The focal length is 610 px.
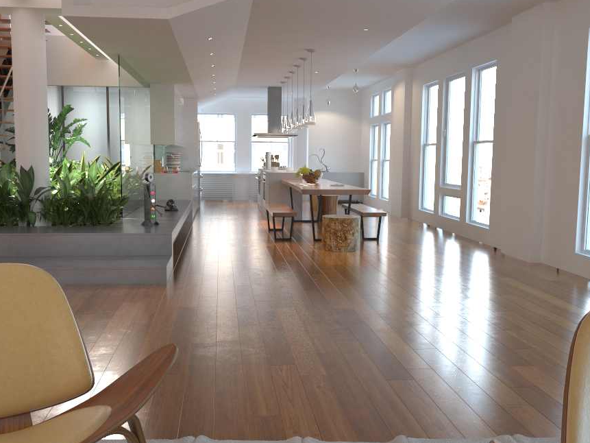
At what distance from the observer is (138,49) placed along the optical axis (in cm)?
662

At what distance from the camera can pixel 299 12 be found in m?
6.01

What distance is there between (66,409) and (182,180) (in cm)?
760

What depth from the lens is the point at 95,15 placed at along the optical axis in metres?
5.07

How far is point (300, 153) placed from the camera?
15271 millimetres

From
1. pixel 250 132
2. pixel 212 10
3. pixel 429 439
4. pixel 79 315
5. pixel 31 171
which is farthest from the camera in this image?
pixel 250 132

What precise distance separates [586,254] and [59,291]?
5185 mm

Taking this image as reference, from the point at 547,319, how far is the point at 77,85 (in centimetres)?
862

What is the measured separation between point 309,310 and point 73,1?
10.7 ft

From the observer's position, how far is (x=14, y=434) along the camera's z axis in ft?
5.84

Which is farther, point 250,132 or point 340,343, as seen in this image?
point 250,132

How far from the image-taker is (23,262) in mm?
5356

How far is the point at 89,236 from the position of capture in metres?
5.76

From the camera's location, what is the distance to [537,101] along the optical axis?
642cm

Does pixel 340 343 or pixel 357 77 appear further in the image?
pixel 357 77

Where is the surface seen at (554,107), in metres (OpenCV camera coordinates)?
(2.67, -1.18, 6.34)

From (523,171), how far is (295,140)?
8.99 meters

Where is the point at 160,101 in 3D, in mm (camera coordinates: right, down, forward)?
(-2206, -1953, 9882)

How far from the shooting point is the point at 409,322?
4.15 m

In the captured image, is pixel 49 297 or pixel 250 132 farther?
pixel 250 132

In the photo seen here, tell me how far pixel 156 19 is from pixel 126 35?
2.72 feet

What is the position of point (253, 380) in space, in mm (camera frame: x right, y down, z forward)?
(-210, 797, 3047)

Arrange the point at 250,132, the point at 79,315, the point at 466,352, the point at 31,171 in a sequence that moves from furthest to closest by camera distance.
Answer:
the point at 250,132, the point at 31,171, the point at 79,315, the point at 466,352
